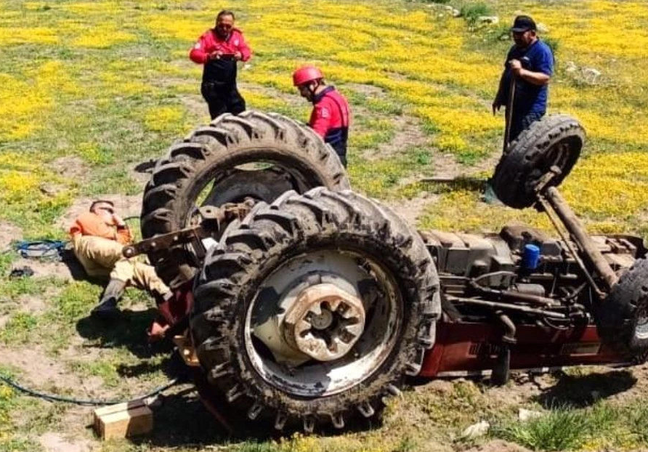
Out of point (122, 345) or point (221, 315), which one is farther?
point (122, 345)

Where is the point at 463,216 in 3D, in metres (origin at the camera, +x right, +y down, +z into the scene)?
(1.83, -0.12, 12.26)

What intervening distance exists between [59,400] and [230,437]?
1519 millimetres

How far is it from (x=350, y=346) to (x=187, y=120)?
34.8ft

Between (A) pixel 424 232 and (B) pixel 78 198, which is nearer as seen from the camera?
(A) pixel 424 232

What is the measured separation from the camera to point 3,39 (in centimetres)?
2523

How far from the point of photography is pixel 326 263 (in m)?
6.65

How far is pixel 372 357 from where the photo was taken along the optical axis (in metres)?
6.78

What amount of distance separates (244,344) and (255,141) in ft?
8.46

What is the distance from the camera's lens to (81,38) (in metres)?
25.4

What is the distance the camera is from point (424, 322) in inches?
264

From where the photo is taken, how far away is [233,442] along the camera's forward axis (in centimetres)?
668

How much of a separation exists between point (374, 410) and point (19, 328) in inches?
144

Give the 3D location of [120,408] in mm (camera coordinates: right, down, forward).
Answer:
(-1514, 1362, 6915)

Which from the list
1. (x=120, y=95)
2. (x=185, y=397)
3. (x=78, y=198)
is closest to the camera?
(x=185, y=397)

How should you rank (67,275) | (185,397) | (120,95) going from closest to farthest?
(185,397) < (67,275) < (120,95)

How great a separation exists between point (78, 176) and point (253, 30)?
48.2 feet

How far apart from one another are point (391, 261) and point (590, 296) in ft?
7.38

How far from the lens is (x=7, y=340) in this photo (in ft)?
27.3

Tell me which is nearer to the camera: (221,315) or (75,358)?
(221,315)

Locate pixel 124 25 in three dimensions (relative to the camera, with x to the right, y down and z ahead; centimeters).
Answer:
(-598, -602, 2806)

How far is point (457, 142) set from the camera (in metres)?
16.0

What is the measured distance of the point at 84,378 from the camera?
774cm
